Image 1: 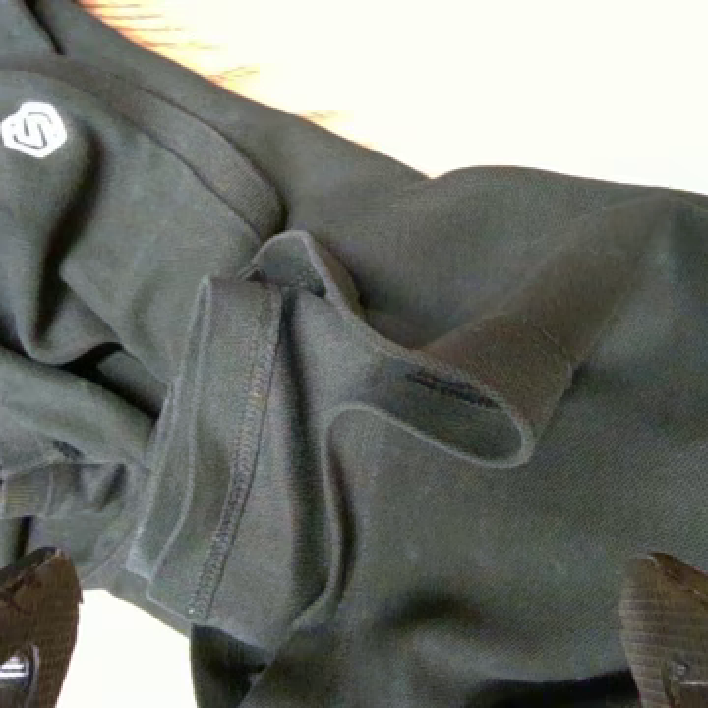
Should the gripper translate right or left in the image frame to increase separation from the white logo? right
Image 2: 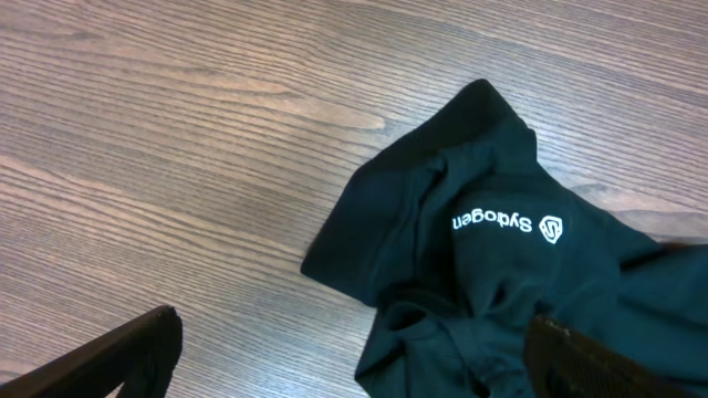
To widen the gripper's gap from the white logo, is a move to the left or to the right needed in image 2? left
